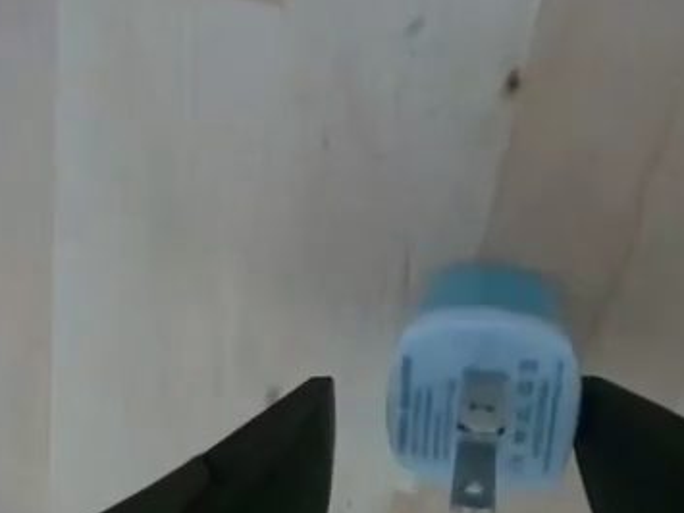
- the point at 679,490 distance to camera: 7 cm
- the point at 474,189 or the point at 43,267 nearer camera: the point at 474,189
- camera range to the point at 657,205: 11 cm
